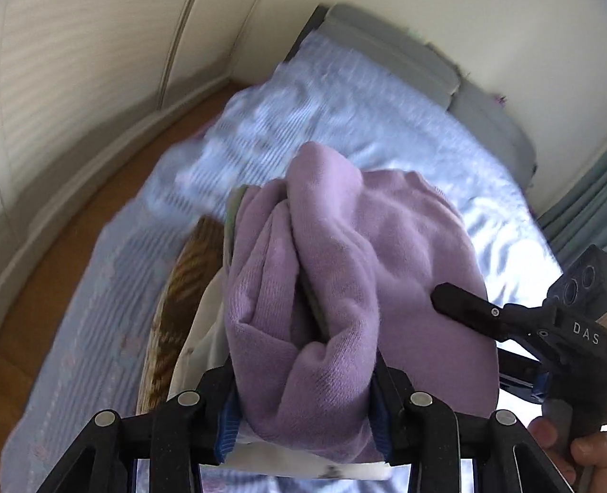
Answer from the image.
Say whether the point at column 147, row 73 is located less than 70 cm from the camera that shot this. Format: JSON
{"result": false}
The point at column 263, row 336 and the point at column 544, row 219: which of them is farther from the lens? Format: JSON
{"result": "point at column 544, row 219"}
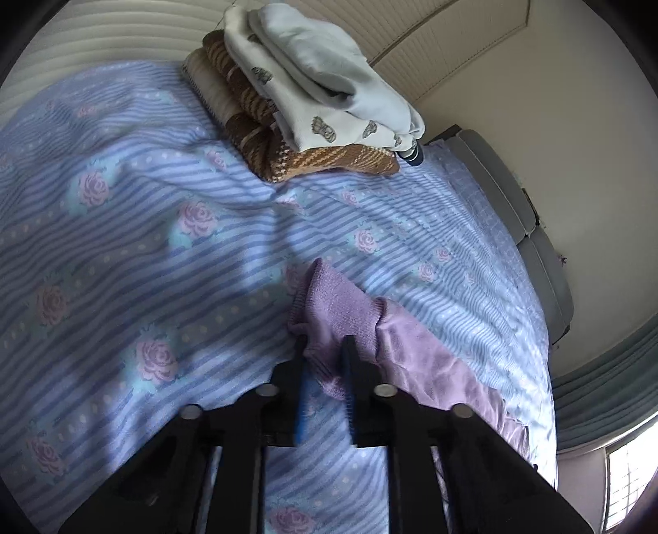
Say whether the point at column 247, row 100 is located less than 11 cm from the camera that shot this. Format: JSON
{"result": false}
The point at column 467, row 380 and the point at column 246, row 193: which of them is farther from the lens? Format: JSON
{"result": "point at column 467, row 380"}
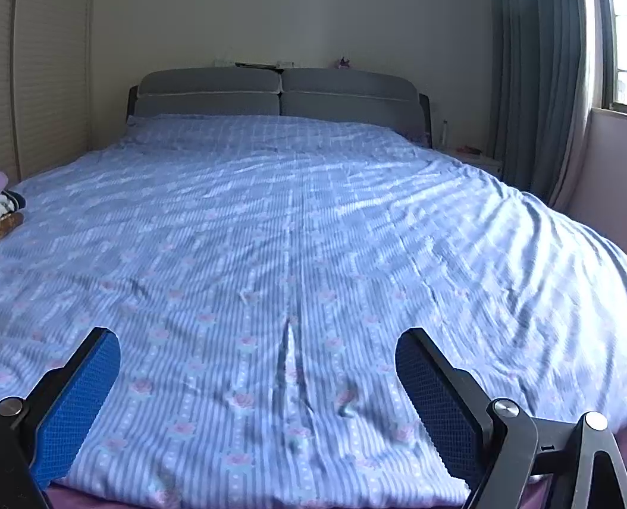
Say whether the point at column 416, row 428 is located less than 20 cm from the camera that shot this. Format: JSON
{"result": false}
The point at column 248, row 14 and the point at column 344, row 208: which of them is farther from the lens? Format: JSON
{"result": "point at column 248, row 14"}
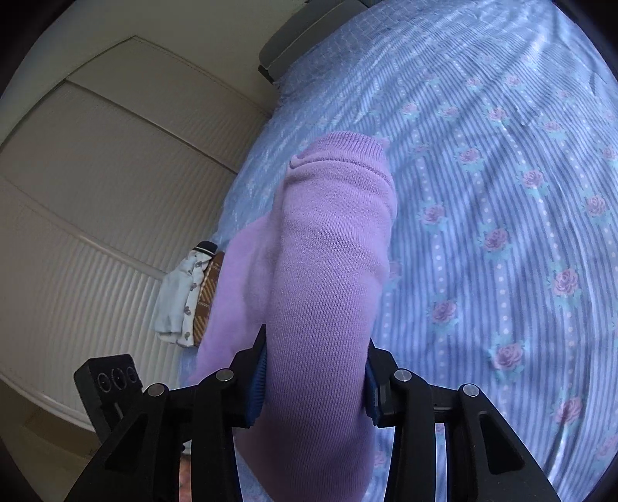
Say whether the point at column 294, row 465 is located less than 4 cm from the camera that shot this. Format: JSON
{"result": false}
The point at column 165, row 246 and the point at column 333, row 365: which of them is farther from the lens? Format: JSON
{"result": "point at column 165, row 246"}
